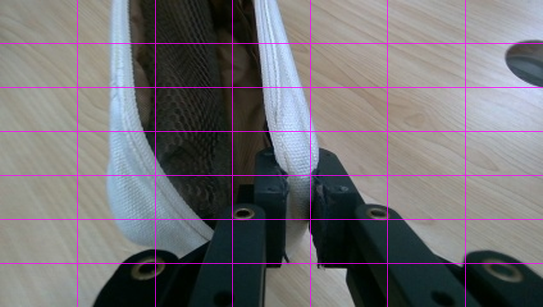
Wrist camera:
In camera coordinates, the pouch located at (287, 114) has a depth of 9.1 cm.
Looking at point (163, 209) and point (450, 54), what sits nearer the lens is point (163, 209).
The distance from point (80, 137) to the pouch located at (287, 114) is 20.6 cm.
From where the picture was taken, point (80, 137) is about 22.2 cm away.
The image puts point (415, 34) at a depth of 23.7 cm.
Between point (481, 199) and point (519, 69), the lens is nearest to point (481, 199).
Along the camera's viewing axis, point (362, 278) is 6.9 cm out.
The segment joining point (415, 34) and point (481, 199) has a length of 14.5 cm.
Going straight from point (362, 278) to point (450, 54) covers 22.7 cm.
